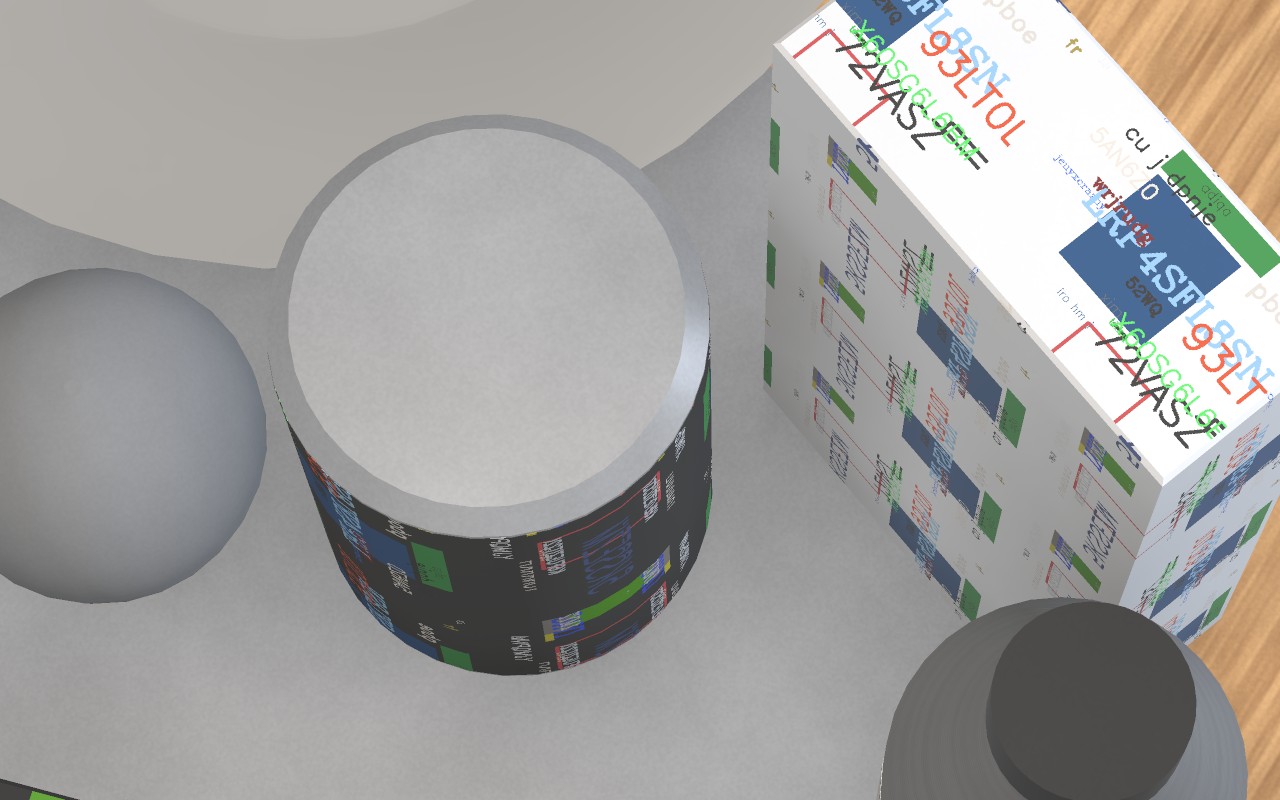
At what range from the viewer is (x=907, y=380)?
27.72 inches

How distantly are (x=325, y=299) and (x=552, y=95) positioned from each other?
0.415 ft

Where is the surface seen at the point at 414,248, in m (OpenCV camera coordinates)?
(-0.038, -0.025, 0.702)

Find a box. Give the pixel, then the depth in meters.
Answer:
(1019, 310), 0.622 meters

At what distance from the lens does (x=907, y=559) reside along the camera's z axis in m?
0.798

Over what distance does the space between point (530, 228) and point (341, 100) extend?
0.125 meters

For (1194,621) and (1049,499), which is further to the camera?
(1194,621)

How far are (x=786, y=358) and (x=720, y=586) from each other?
0.168ft

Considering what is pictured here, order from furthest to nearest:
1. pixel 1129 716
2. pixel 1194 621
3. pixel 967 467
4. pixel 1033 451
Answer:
pixel 1194 621
pixel 967 467
pixel 1033 451
pixel 1129 716

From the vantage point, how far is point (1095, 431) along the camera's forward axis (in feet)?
2.052

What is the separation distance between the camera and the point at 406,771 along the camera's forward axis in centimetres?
78.8

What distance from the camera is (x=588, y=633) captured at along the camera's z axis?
0.769 m

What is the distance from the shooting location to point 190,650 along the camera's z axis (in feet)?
2.611

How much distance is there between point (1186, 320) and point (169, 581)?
0.746 feet

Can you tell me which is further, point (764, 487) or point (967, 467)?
point (764, 487)

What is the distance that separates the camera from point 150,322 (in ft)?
2.481

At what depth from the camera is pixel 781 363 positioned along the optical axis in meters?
0.779

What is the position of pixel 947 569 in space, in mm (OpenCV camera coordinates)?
(57, 31, 775)
